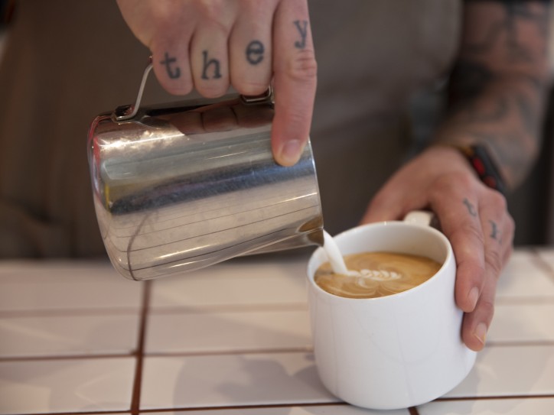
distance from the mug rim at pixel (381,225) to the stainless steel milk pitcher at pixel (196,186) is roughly 0.125 meters
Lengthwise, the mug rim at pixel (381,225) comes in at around 0.080 meters.
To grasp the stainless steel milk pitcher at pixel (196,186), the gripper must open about 0.083 meters.
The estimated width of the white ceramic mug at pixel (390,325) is 0.075 meters.
